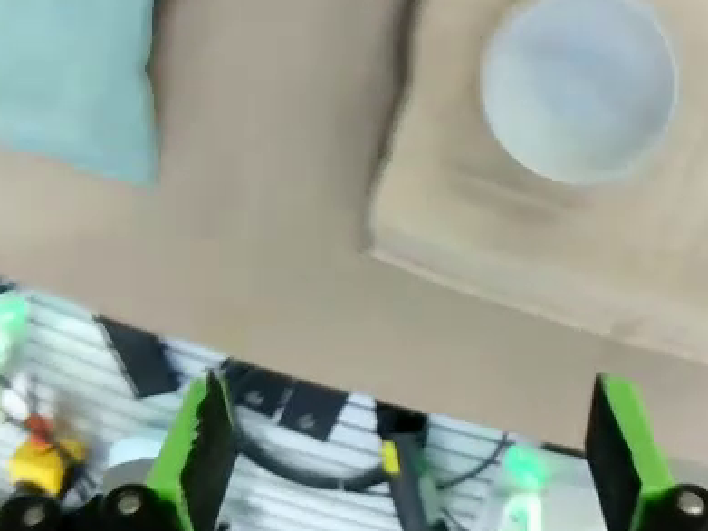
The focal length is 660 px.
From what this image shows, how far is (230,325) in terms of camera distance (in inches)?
20.34

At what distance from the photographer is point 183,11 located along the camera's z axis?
1.375 ft

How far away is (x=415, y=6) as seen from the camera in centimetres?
39.4

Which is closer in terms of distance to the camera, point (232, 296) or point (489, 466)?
point (232, 296)

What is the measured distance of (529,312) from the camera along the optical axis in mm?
470

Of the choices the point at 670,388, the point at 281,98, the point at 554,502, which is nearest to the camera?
the point at 281,98

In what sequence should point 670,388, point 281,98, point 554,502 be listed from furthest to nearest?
point 554,502 > point 670,388 > point 281,98

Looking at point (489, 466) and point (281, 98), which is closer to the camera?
point (281, 98)

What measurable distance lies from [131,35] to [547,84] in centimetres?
28.1

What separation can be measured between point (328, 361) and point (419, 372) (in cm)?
7.2

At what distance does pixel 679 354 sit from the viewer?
46.4 cm

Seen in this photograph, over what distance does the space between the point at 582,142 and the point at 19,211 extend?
445mm

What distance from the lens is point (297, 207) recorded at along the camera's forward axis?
46.5 centimetres

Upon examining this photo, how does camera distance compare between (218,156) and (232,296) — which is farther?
(232,296)

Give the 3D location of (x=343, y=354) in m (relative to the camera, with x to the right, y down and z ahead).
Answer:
(-0.009, 0.069, 0.510)

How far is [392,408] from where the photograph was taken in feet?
2.173

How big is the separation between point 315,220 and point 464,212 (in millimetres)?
108

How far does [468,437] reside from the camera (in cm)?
70.3

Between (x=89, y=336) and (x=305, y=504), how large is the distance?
0.330 m

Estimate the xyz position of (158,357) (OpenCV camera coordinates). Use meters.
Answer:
(-0.220, 0.105, 0.715)

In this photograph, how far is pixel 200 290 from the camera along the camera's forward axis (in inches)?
20.00

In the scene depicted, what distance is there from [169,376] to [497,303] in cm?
41.3

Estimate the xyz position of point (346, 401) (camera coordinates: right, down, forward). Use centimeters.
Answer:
(-0.9, 14.4, 68.9)
